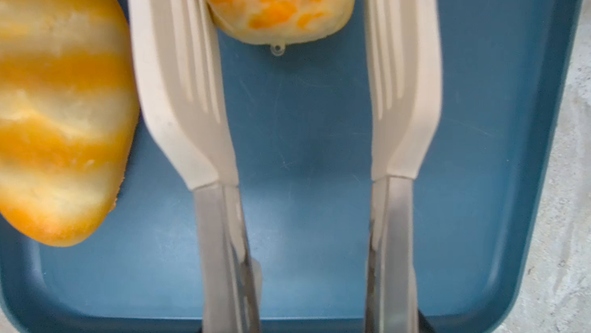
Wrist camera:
How big is the sideways gap from the hand to the tray near (109, 295), and which way in m? 0.105 left
To point my fingers straight at the croissant near (39, 61), up or down in my image? up
Does the croissant near (39, 61) lie on the left-hand or right-hand side of the gripper? left
remaining TCP advance to the croissant near (39, 61) in m? 0.033
Give the depth of the tray near (109, 295) relative to the camera. Give it in m. 0.145
